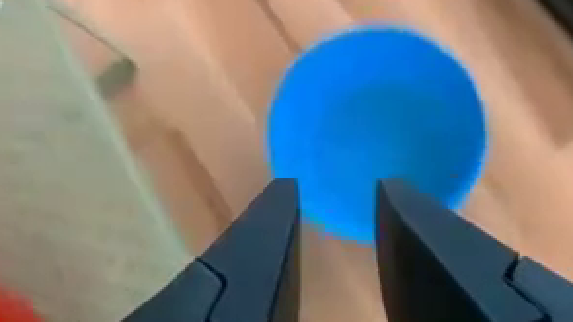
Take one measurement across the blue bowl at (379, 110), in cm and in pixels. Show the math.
Real span ≈ 12.2 cm
Edges: (276, 172), (475, 86)
Span in pixels = √((475 − 276)² + (172 − 86)²) = 217 px
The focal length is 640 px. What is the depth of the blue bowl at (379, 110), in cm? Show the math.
Depth = focal length × real span / span in pixels = 640 × 12.2 / 217 = 36.0 cm
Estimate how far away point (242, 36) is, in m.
0.430
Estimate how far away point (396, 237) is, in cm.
9.3
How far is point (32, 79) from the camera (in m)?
0.295
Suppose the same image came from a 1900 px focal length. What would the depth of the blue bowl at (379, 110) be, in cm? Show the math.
Depth = focal length × real span / span in pixels = 1900 × 12.2 / 217 = 106.8 cm
